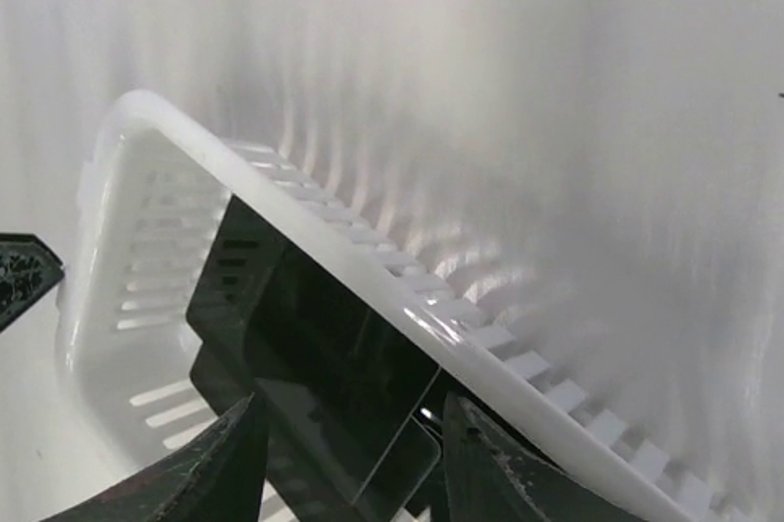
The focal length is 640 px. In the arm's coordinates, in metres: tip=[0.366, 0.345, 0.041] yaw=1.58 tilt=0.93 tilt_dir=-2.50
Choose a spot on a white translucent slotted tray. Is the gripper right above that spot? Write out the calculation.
White translucent slotted tray: pixel (161, 180)
Spot straight below the gripper: (380, 401)
Gap right in the image ≈ -0.063 m
Gap up in the image ≈ 0.055 m
Image right, in the arm's axes = (cos(yaw), sin(yaw)) = (cos(1.58), sin(1.58)) = (-0.009, 1.000)
Image up, in the arm's axes = (-sin(yaw), cos(yaw)) = (-1.000, -0.009)
Move = gap right · image right + gap up · image up = -0.063 · (-0.009, 1.000) + 0.055 · (-1.000, -0.009) = (-0.054, -0.063) m
New position = tip + move = (0.366, 0.345) + (-0.054, -0.063) = (0.312, 0.282) m
Length of the move = √((-0.054)² + (-0.063)²) = 0.083 m
Lined up (within 0.02 m)? 0.083 ≥ 0.02, so no
